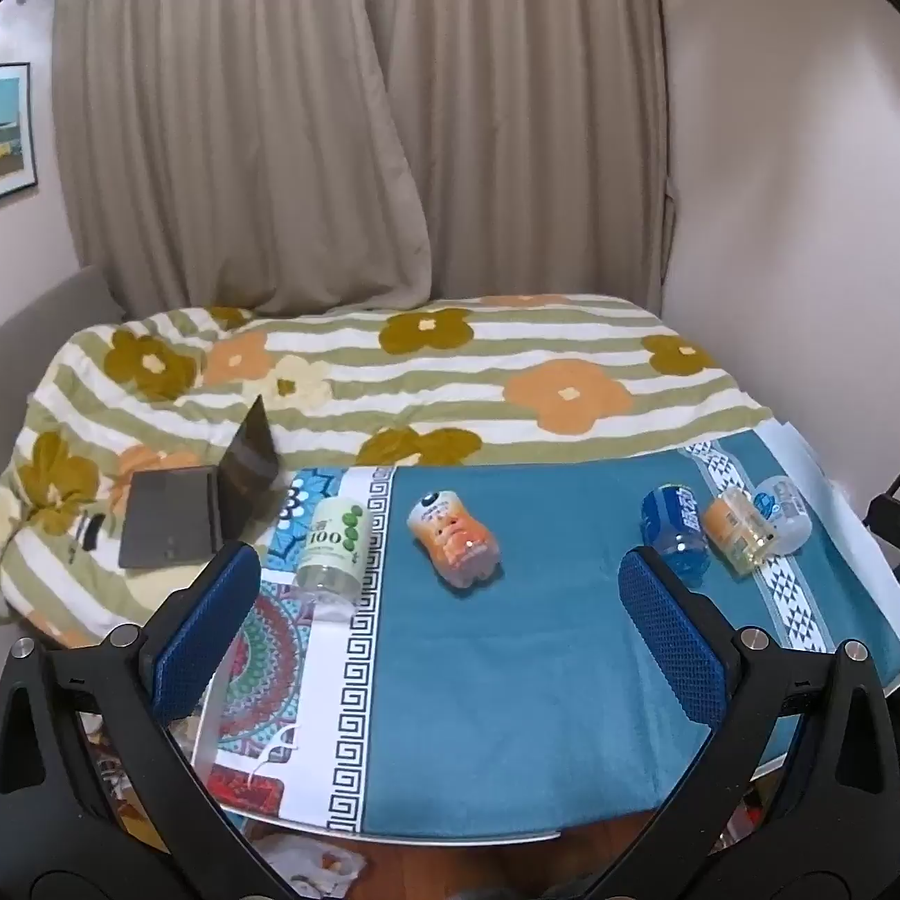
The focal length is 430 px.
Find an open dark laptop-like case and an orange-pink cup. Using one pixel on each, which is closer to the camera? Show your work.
Open dark laptop-like case: pixel (195, 506), depth: about 73.0 cm
Orange-pink cup: pixel (455, 537), depth: about 37.5 cm
Comparison: 37.5 < 73.0
Closer to the camera: orange-pink cup
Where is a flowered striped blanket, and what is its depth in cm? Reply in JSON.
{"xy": [410, 374], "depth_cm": 106.3}
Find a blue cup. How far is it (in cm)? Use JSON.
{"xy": [673, 527], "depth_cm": 36.2}
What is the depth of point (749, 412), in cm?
80.7
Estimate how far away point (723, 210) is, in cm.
102.5
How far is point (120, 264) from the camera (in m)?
1.25
